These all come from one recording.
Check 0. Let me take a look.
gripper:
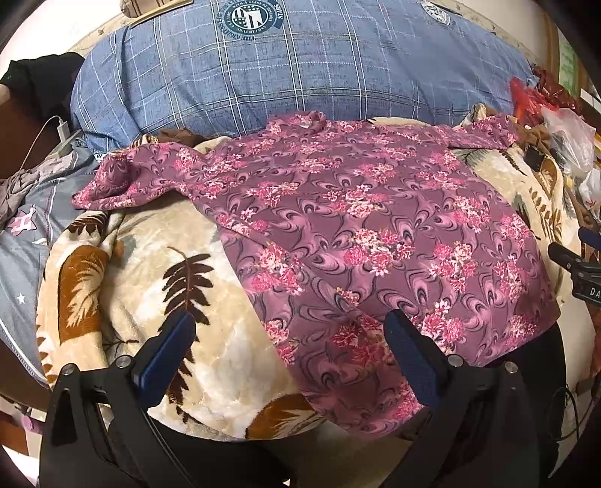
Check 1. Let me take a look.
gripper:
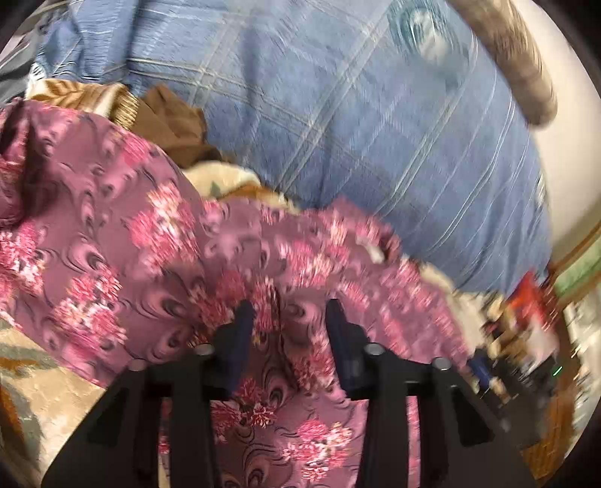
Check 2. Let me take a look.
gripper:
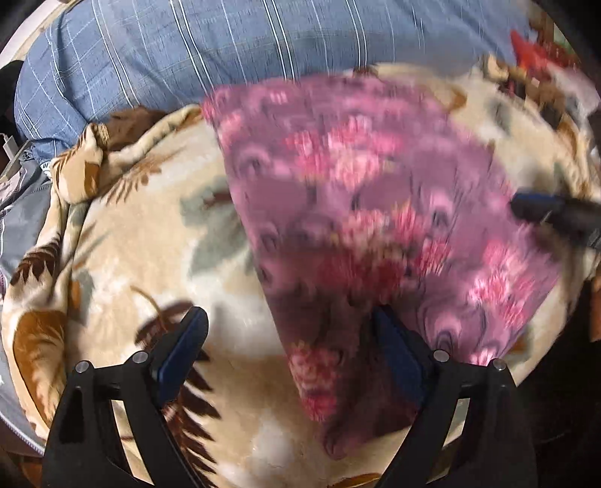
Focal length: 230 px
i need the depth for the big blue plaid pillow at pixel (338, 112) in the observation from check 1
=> 23.6 cm
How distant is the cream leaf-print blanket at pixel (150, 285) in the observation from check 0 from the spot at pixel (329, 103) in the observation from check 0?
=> 50.1 cm
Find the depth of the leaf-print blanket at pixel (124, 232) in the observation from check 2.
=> 17.2 cm
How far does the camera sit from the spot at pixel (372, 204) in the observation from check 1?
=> 31.4 cm
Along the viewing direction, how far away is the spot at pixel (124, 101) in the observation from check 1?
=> 12.6 cm
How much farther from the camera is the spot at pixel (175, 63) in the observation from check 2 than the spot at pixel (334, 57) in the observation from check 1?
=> 7.0 cm
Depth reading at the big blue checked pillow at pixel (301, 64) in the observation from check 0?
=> 40.0 cm
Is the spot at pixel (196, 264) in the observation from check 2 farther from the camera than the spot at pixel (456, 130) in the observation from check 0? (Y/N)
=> N
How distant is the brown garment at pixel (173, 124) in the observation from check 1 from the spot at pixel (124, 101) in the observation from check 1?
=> 6.1 cm
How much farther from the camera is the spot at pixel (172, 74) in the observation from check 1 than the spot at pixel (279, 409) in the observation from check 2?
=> 8.1 cm
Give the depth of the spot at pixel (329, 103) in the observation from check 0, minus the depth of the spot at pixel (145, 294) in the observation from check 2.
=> 31.3 cm
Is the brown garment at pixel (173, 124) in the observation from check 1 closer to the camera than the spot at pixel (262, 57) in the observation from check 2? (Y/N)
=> Y
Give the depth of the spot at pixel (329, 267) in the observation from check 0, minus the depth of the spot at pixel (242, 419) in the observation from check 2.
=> 11.8 cm
